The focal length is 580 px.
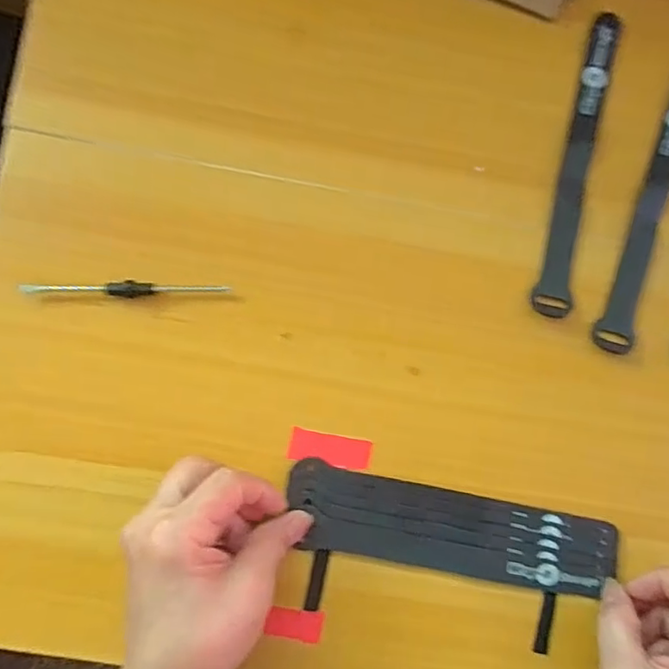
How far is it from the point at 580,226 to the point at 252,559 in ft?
0.892

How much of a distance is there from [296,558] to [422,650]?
0.096m

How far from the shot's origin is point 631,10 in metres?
0.371

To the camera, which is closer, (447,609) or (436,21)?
(447,609)

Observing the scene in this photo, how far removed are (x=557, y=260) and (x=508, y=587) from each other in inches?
7.96

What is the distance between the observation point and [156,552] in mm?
270

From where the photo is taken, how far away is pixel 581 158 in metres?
0.355

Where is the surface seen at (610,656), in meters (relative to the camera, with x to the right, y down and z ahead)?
(0.143, 0.169, 0.261)

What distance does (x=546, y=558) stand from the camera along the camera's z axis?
31.1 cm

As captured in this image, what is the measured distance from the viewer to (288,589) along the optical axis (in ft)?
1.064

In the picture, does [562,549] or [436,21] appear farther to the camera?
[436,21]

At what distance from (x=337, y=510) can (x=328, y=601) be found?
0.054 m

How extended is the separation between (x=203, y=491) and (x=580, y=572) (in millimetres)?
218

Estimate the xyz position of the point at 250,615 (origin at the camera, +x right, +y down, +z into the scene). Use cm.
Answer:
(-4.1, 14.0, 27.9)

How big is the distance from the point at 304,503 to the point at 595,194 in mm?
258

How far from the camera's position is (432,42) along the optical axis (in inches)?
15.82

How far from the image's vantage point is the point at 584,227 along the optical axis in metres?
0.349

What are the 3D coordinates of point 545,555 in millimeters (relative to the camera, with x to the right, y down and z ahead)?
(125, 132, 311)

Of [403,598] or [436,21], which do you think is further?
[436,21]

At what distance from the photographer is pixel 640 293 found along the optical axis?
0.336 m

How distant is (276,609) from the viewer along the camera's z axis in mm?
323
